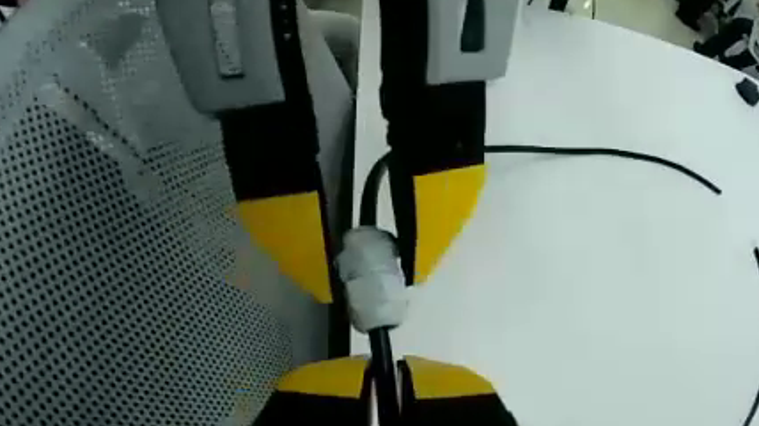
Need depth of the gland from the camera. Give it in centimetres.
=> 9.8
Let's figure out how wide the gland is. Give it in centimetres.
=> 1.6
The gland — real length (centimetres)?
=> 2.8
